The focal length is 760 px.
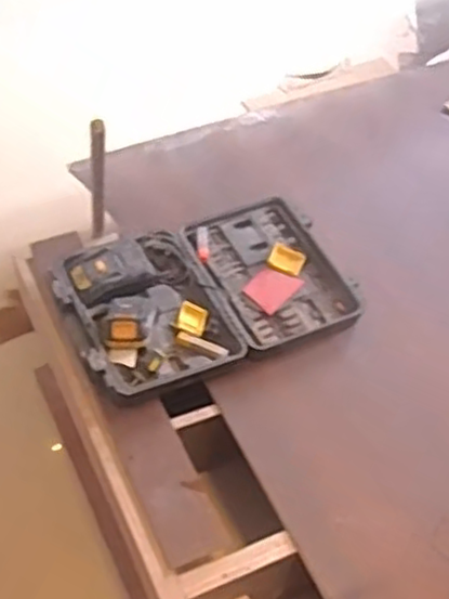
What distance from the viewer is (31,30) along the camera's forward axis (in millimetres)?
2617

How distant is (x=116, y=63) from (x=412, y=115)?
111.5 cm

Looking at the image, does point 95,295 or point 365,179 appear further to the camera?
point 365,179

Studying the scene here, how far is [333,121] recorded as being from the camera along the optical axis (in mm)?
1971

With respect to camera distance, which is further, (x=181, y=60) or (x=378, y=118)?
(x=181, y=60)

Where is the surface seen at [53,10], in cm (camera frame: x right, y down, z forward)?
(-59.3, -99.1, 272.9)

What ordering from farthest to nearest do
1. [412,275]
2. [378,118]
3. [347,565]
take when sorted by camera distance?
[378,118]
[412,275]
[347,565]

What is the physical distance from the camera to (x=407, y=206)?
5.872 feet

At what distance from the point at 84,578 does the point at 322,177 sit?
106.9 cm

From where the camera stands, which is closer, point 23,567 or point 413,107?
point 23,567

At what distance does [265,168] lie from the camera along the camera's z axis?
6.029 ft

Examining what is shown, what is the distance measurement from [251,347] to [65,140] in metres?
0.998

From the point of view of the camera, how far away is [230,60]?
2.858 m

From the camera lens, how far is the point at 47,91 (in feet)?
7.477

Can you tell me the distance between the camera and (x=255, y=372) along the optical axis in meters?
1.381

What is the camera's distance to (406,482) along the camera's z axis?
1.268 m

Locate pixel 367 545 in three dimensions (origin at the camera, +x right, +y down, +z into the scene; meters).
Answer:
(0.231, 0.397, 1.198)

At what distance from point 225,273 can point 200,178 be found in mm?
390

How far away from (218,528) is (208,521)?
0.037 meters

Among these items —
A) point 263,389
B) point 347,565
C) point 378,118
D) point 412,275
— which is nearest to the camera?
point 347,565

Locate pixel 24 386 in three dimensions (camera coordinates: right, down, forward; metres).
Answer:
(-0.459, 0.199, 1.717)

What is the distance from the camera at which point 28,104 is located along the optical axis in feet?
7.164

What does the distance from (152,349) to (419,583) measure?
59.3 cm
